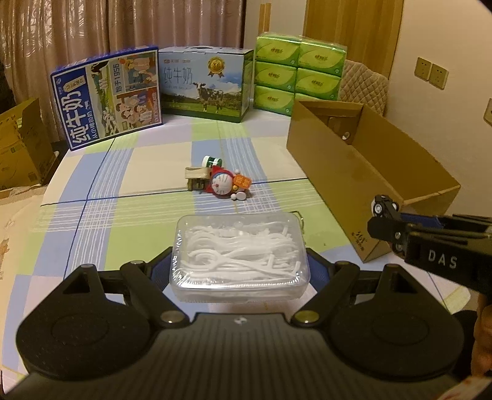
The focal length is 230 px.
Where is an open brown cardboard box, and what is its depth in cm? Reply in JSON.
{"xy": [369, 172], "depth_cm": 28.3}
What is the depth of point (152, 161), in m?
0.484
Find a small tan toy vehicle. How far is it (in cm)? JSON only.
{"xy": [196, 178], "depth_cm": 40.4}
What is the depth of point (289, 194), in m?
0.433
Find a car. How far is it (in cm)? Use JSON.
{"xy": [383, 206], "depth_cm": 17.5}
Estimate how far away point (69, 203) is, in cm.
37.2
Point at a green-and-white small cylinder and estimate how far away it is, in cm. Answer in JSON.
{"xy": [212, 160], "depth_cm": 44.7}
